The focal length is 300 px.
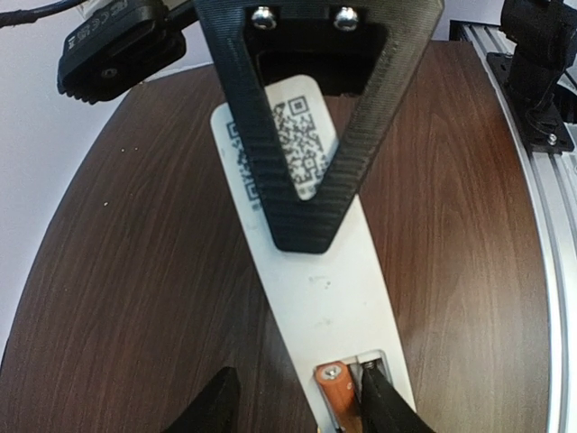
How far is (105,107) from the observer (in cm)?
55.2

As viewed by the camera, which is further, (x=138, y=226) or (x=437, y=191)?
(x=138, y=226)

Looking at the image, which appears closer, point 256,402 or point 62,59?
point 62,59

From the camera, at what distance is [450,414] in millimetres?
176

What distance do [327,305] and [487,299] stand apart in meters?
0.195

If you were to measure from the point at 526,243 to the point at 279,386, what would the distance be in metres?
0.249

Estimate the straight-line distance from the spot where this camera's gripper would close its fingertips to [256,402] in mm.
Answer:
158

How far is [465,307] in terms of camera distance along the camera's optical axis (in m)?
0.212

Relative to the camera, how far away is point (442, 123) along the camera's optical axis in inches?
12.14

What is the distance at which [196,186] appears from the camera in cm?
35.3

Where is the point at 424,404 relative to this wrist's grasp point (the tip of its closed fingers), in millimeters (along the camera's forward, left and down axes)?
(93, -94, 80)

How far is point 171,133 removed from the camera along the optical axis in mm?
427

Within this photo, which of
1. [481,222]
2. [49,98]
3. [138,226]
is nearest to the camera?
[481,222]

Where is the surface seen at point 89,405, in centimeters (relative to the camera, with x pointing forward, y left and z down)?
(24.4, 23.1, 20.1)

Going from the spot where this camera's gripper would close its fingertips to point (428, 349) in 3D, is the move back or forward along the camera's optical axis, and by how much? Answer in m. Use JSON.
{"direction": "forward", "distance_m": 0.113}

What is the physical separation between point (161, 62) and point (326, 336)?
124 millimetres

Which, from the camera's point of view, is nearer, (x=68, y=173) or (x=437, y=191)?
(x=437, y=191)

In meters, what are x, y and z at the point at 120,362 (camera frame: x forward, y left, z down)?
(0.262, 0.186, 0.144)

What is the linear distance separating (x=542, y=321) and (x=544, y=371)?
1.63 inches

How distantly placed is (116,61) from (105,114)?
612 millimetres

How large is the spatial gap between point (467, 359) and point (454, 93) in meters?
0.312

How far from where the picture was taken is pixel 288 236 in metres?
0.082

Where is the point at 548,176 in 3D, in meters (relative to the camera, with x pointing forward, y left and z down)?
(0.241, -0.266, -0.052)

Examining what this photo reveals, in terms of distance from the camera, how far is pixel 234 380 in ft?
0.313

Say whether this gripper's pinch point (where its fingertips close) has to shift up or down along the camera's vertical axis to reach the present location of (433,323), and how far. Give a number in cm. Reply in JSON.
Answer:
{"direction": "down", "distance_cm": 2.4}

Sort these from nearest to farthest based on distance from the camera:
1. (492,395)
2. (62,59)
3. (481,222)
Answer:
(62,59)
(492,395)
(481,222)

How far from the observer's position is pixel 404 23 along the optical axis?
0.058 m
